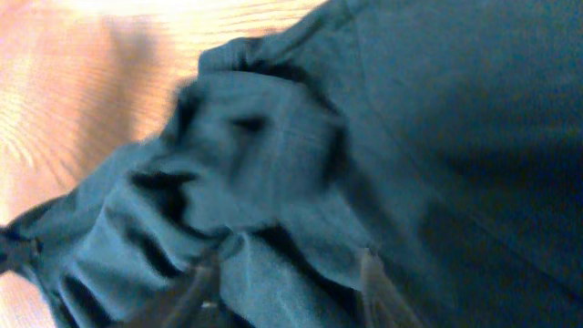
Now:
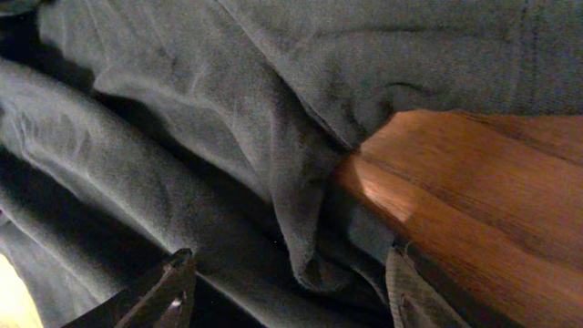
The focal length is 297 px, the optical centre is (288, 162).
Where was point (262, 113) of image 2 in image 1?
[283, 279]
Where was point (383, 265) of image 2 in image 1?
on the gripper
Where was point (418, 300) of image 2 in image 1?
on the gripper
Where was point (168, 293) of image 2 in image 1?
on the gripper
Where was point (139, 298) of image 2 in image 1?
on the gripper
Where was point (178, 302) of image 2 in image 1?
on the gripper
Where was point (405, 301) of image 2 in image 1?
on the gripper
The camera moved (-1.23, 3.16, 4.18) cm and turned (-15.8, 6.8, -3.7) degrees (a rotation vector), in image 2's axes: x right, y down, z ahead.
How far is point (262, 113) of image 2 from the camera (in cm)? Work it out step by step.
In image 1: (283, 279)
Lens distortion: small
With the camera's turn undone = (283, 279) rotated by (15.8, -6.8, 3.7) degrees = (244, 191)
Parallax in y = 191 - 113 = 78 px
Pixels from centre = 191 - 162 = 29 px
Depth = (focal length * move down - pixels from centre * move ahead) / parallax = (297 * 3.16 - 29 * 4.18) / 78 = (938.52 - 121.22) / 78 = 817.3 / 78 = 10.5 cm
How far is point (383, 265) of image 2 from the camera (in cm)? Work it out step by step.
In image 1: it moves with the camera, so can't triangulate
Depth by eye ≈ 9.7 cm
